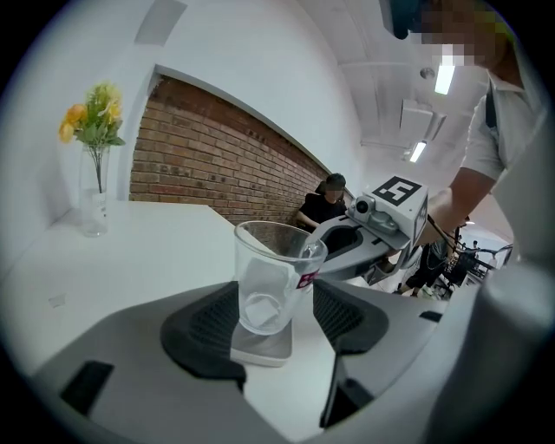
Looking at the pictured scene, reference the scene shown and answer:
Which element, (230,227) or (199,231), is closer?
(199,231)

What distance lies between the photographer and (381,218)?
0.141 meters

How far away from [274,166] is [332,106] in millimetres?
1242

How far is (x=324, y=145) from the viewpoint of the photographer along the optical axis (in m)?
1.459

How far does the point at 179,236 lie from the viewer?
30.2 centimetres

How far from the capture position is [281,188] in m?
1.371

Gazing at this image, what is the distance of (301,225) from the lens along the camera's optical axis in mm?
1344

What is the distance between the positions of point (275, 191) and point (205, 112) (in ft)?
2.955

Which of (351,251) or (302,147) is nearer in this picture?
(351,251)

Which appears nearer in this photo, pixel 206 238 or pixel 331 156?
pixel 206 238

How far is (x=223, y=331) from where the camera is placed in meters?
0.066

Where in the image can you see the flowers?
(91, 113)

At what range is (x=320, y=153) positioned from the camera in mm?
1450

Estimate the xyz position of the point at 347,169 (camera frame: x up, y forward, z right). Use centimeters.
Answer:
(105.2, 240.1, 145.5)

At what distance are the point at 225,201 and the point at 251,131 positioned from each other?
0.583m

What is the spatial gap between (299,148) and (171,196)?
1307 millimetres

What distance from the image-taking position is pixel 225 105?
0.672 m

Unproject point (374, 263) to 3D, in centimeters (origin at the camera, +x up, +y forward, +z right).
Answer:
(-4.9, 12.6, 11.2)
